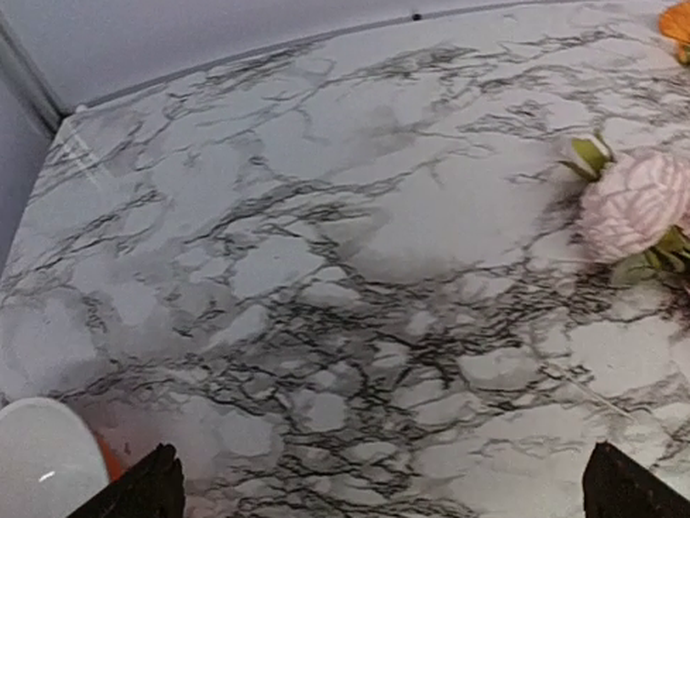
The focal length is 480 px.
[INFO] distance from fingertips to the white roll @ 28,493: 227 millimeters
